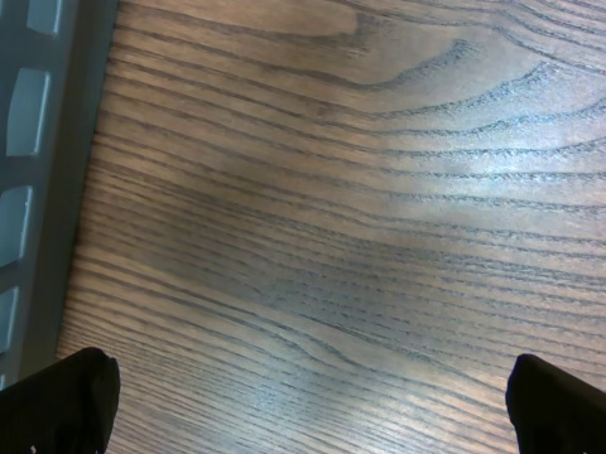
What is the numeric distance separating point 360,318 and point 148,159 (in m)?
0.11

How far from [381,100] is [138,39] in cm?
10.0

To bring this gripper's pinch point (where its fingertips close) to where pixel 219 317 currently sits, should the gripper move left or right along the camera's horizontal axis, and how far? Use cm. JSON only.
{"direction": "left", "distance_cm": 3.7}

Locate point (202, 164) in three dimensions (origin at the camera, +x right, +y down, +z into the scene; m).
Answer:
(-0.041, -0.026, 0.170)

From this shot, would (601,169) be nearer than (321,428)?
Yes

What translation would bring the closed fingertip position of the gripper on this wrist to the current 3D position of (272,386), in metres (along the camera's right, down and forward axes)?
(-0.014, 0.038, 0.090)

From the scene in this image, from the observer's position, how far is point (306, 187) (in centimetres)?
16.5

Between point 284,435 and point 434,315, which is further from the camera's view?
point 284,435

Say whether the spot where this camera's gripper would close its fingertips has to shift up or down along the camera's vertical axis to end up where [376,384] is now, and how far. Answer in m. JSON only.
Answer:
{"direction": "down", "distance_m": 0.034}

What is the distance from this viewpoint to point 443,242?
160 mm

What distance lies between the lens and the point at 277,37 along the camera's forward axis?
155mm

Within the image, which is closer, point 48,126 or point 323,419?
point 48,126

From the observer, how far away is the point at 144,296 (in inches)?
7.36

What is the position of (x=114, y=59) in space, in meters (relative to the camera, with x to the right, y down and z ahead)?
(-0.077, -0.068, 0.167)

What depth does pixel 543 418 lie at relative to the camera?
82 millimetres

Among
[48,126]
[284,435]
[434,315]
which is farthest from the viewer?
[284,435]

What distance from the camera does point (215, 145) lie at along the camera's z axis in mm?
167

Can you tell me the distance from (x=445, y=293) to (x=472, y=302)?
0.45 inches

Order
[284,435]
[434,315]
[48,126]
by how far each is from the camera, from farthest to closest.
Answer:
1. [284,435]
2. [434,315]
3. [48,126]

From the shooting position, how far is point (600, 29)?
0.450 feet

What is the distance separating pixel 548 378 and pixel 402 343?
0.09 metres

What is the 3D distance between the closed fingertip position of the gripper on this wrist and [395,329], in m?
0.09

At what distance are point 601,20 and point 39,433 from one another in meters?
0.19

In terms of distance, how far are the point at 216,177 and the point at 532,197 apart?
0.403ft

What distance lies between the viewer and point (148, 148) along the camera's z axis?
172 millimetres

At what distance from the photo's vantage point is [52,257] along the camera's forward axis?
17.2 centimetres

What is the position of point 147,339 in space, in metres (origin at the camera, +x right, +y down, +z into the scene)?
(-0.073, 0.053, 0.191)
